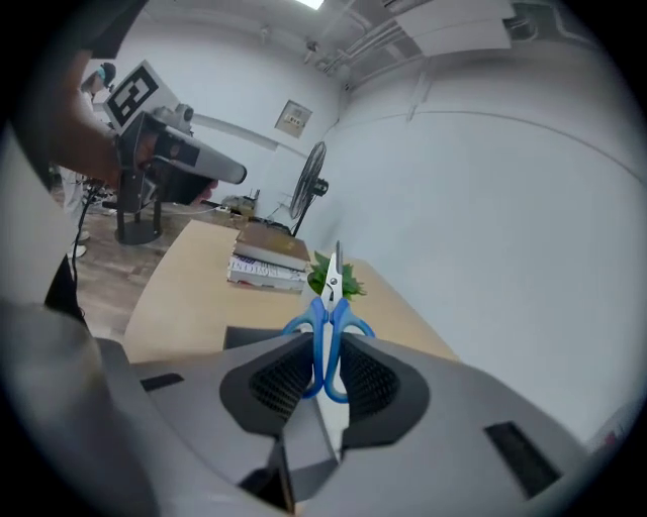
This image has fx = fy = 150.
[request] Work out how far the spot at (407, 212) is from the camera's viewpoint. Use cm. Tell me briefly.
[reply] 93.7 centimeters or so.
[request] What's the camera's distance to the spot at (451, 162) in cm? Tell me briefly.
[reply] Looks like 70.0 centimeters.
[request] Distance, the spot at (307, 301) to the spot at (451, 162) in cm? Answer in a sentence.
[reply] I'd say 113.9 centimeters.
